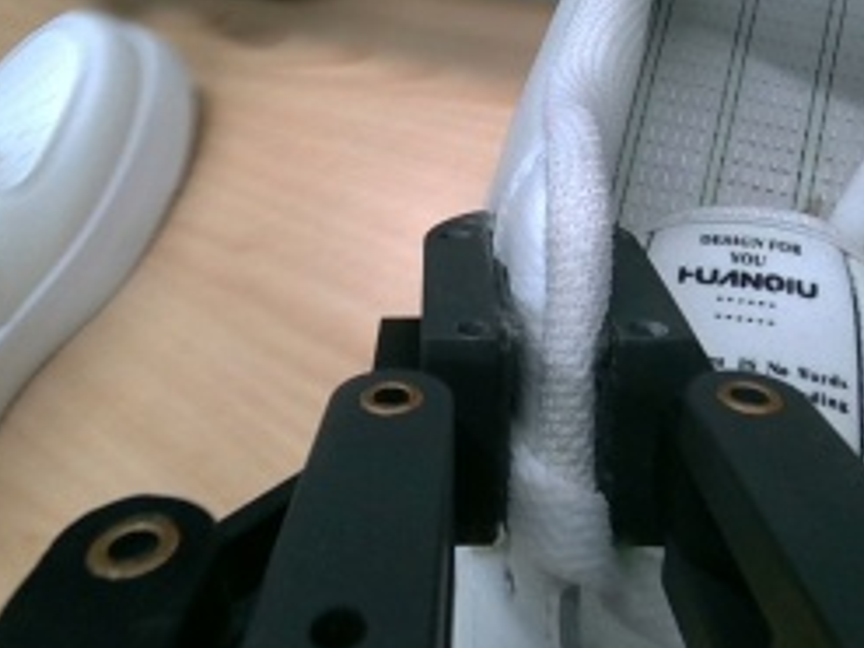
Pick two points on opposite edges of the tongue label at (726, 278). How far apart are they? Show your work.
True size ≈ 4.5 cm
Endpoints: (651, 234), (859, 356)
Apparent size = √((859 - 651)² + (356 - 234)²) = 241 px
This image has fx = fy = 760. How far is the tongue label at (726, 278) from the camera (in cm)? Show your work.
Distance from the camera = focal length · true size / apparent size = 760 · 4.5 / 241 = 14.2 cm
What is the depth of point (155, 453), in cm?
27.1
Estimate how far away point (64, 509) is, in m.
0.275
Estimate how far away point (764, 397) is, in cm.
7.2
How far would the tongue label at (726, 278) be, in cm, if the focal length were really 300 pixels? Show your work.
Distance from the camera = focal length · true size / apparent size = 300 · 4.5 / 241 = 5.6 cm
